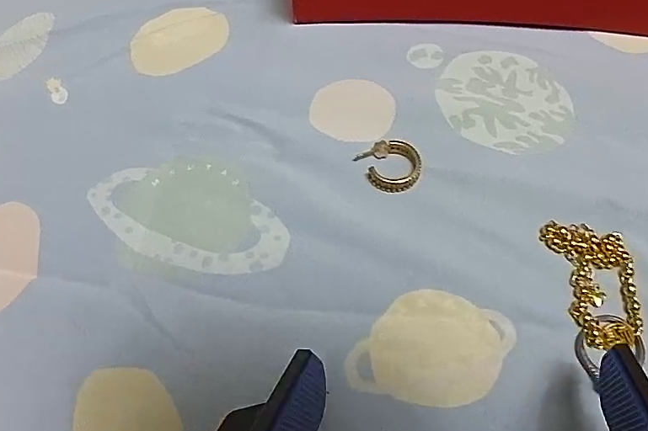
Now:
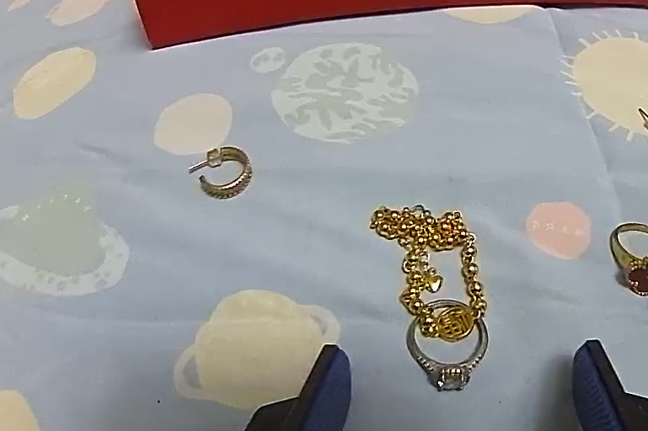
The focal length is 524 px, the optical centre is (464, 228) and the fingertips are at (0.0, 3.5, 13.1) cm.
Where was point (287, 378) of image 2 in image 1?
[465, 378]
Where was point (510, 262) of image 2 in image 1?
out of view
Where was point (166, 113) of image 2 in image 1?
[321, 94]
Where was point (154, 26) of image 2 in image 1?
[303, 1]
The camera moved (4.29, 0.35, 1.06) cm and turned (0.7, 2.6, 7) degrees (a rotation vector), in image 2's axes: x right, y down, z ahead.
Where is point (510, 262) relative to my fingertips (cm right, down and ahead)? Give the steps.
In image 1: out of view, so can't triangulate
Depth ≈ 14.6 cm
Right of the camera = (x − centre x) × depth / focal length = (510 − 464) × 14.6 / 524 = 1.3 cm
Down from the camera = (y − centre y) × depth / focal length = (262 − 228) × 14.6 / 524 = 0.9 cm
Offset = (right, down, depth) − fingertips = (1.3, 0.9, 14.6) − (0.0, 3.5, 13.1) = (1.3, -2.6, 1.5) cm
Between the fingers? no
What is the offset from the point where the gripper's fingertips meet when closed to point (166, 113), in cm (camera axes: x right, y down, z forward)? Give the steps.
In image 1: (321, 94)
Lens distortion: too large to triangulate
Depth ≈ 16.3 cm
Right of the camera ≈ -10.7 cm
Down from the camera ≈ -4.2 cm
Offset = (right, down, depth) − fingertips = (-10.7, -4.2, 16.3) − (0.0, 3.5, 13.1) = (-10.7, -7.7, 3.2) cm
Between the fingers? no
